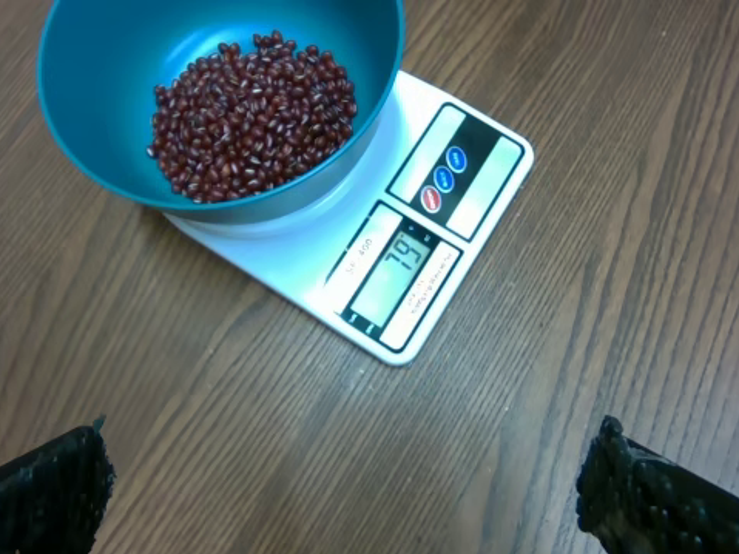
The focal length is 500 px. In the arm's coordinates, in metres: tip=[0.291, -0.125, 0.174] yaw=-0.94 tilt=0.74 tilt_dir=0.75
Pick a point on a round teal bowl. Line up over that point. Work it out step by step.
Round teal bowl: at (122, 45)
Going straight down, the gripper lands at: (387, 432)
Error right in the picture ~ -0.138 m
Error up in the picture ~ 0.198 m
Picture right, in the arm's axes = (cos(yaw), sin(yaw)) = (cos(-0.94), sin(-0.94)) = (0.590, -0.808)
Picture up, in the arm's axes = (-sin(yaw), cos(yaw)) = (0.808, 0.590)
Move = error right * picture right + error up * picture up = -0.138 * (0.590, -0.808) + 0.198 * (0.808, 0.590) = (0.079, 0.228) m
Goal = tip + move = (0.291, -0.125) + (0.079, 0.228) = (0.370, 0.103) m
Length of the move = sqrt(0.079**2 + 0.228**2) = 0.241 m
Already lined up (within 0.02 m)? 0.241 >= 0.02, so no
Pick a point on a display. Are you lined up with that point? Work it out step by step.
Display: at (403, 260)
Going straight down, the gripper lands at: (387, 432)
Error right in the picture ~ 0.010 m
Error up in the picture ~ 0.092 m
Picture right, in the arm's axes = (cos(yaw), sin(yaw)) = (cos(-0.94), sin(-0.94)) = (0.590, -0.808)
Picture up, in the arm's axes = (-sin(yaw), cos(yaw)) = (0.808, 0.590)
Move = error right * picture right + error up * picture up = 0.010 * (0.590, -0.808) + 0.092 * (0.808, 0.590) = (0.080, 0.046) m
Goal = tip + move = (0.291, -0.125) + (0.080, 0.046) = (0.371, -0.079) m
Length of the move = sqrt(0.080**2 + 0.046**2) = 0.092 m
Lined up (within 0.02 m)? 0.092 >= 0.02, so no
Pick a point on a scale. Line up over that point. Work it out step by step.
Scale: at (364, 256)
Going straight down, the gripper lands at: (387, 432)
Error right in the picture ~ -0.011 m
Error up in the picture ~ 0.093 m
Picture right, in the arm's axes = (cos(yaw), sin(yaw)) = (cos(-0.94), sin(-0.94)) = (0.590, -0.808)
Picture up, in the arm's axes = (-sin(yaw), cos(yaw)) = (0.808, 0.590)
Move = error right * picture right + error up * picture up = -0.011 * (0.590, -0.808) + 0.093 * (0.808, 0.590) = (0.069, 0.064) m
Goal = tip + move = (0.291, -0.125) + (0.069, 0.064) = (0.360, -0.061) m
Length of the move = sqrt(0.069**2 + 0.064**2) = 0.094 m
Already lined up (within 0.02 m)? 0.094 >= 0.02, so no
